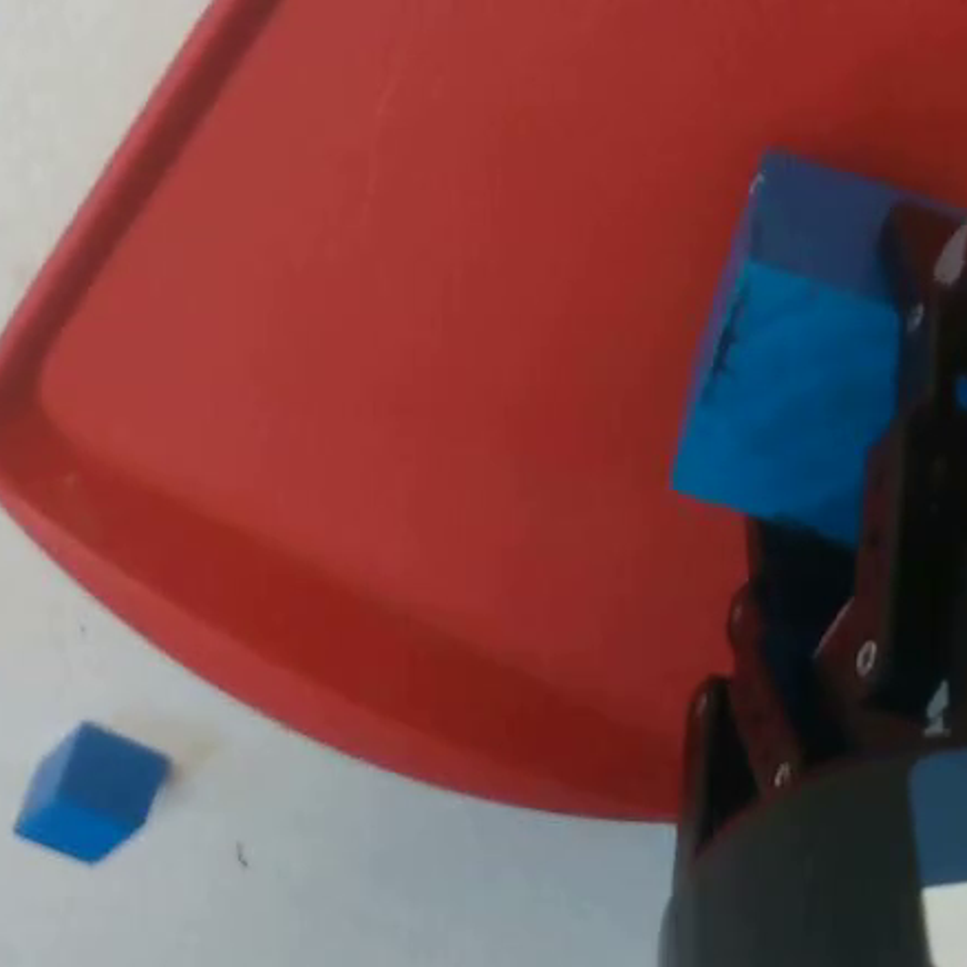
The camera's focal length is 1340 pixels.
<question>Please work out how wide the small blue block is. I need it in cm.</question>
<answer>3.8 centimeters</answer>
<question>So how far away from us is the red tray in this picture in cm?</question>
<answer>31.3 centimeters</answer>
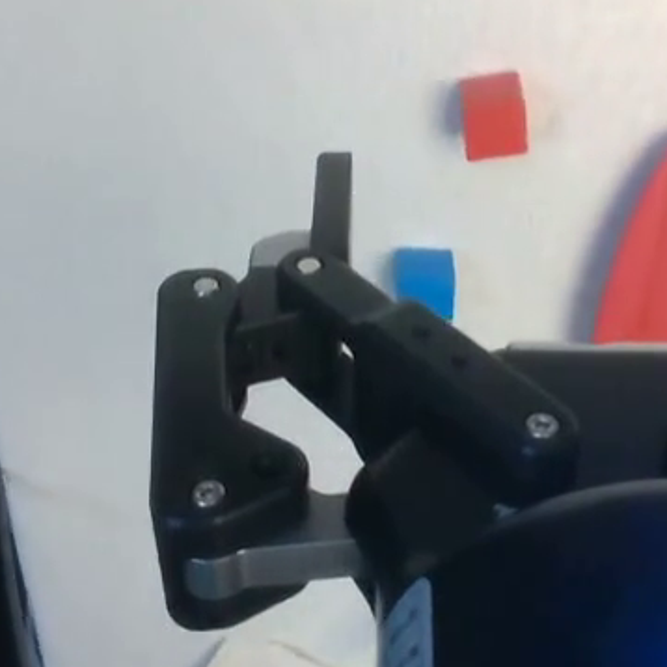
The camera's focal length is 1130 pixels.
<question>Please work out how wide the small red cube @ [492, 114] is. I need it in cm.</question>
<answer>2.9 centimeters</answer>
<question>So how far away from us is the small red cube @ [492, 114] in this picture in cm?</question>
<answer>51.6 centimeters</answer>
